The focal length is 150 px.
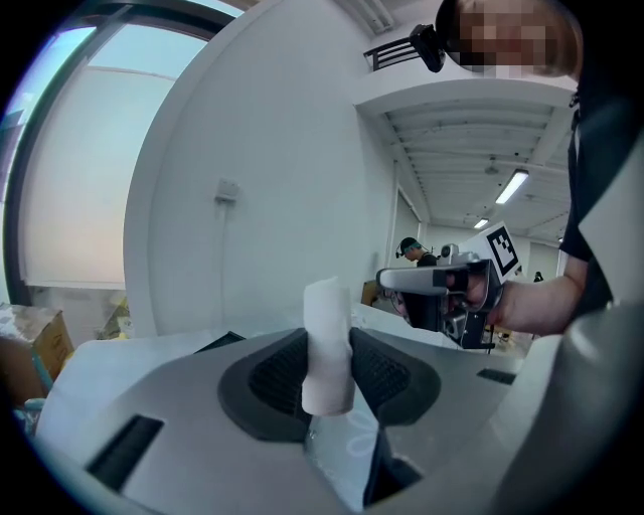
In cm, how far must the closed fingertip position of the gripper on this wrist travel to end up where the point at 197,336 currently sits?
51.6

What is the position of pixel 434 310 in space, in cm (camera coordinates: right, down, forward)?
(15.7, 7.7, 18.0)

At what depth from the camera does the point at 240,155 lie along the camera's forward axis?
544mm

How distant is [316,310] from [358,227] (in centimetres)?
133.0

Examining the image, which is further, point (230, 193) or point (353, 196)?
point (353, 196)

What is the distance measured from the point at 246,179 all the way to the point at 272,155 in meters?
0.193

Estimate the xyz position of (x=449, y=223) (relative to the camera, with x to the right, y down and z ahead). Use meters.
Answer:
(3.953, -1.005, 3.925)

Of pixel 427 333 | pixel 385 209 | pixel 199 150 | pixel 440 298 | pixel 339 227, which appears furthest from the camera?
pixel 385 209

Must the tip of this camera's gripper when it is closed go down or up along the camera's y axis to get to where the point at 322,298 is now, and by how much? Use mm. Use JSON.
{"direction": "up", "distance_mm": 26}

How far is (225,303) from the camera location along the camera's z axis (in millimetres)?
598

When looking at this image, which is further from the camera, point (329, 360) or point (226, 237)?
point (226, 237)

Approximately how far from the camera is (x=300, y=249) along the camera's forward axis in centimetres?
88.2

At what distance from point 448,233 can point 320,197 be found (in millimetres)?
5145

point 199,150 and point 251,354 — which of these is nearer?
point 251,354

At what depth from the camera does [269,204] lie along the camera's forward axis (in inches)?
27.28

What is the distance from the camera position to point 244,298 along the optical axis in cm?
66.1

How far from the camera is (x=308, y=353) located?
9.2 cm

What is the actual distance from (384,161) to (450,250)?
196.3 cm

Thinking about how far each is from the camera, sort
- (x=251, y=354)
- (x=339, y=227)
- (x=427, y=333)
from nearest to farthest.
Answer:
(x=251, y=354) < (x=427, y=333) < (x=339, y=227)

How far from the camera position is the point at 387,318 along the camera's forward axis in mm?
684

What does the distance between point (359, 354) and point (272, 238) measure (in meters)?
0.726

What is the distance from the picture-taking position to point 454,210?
3.250 metres

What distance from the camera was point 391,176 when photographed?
186.6cm

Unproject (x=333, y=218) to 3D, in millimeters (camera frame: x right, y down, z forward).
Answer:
(72, -265, 1066)

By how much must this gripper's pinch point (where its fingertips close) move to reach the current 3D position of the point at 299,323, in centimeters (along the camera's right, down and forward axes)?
(-10.2, 21.2, 45.2)

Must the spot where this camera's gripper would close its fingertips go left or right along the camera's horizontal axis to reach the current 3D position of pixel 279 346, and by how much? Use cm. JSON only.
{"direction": "left", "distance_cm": 3.1}

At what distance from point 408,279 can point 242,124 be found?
84.4 centimetres
